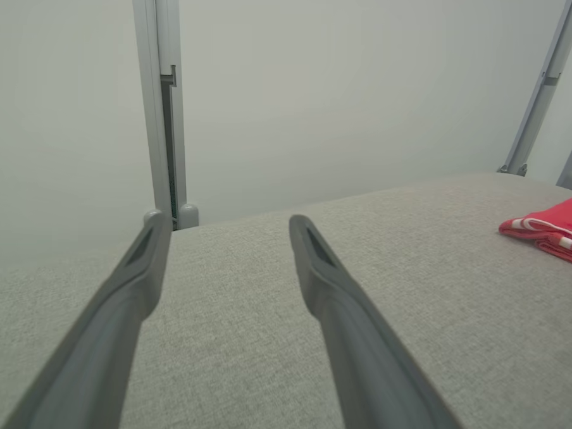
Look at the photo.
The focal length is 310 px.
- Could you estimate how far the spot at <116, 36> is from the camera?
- Roughly 41.5 cm
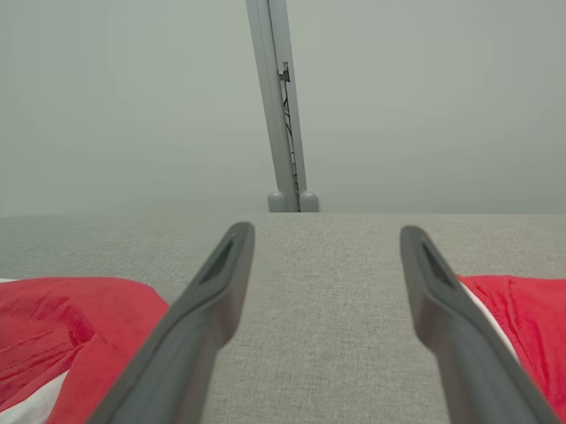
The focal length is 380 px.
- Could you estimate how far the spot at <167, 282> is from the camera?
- Roughly 36.9 cm
